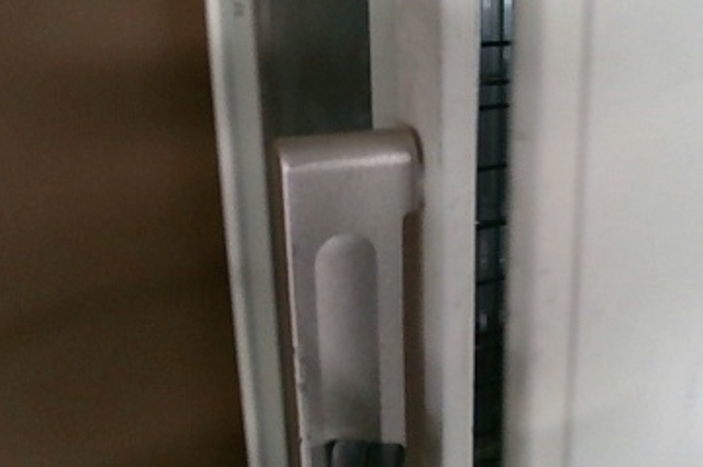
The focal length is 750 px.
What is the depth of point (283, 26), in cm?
23.5
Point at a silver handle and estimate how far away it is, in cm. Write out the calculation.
Position in the image: (349, 193)
Opposite edges: (346, 133), (346, 436)
Size in the image = 436 − 133 = 303 px
Actual size ≈ 6.0 cm
Distance = focal length × actual size ÷ size in the image = 750 × 6.0 ÷ 303 = 14.9 cm
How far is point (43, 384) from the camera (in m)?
0.301
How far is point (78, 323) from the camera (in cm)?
30.4
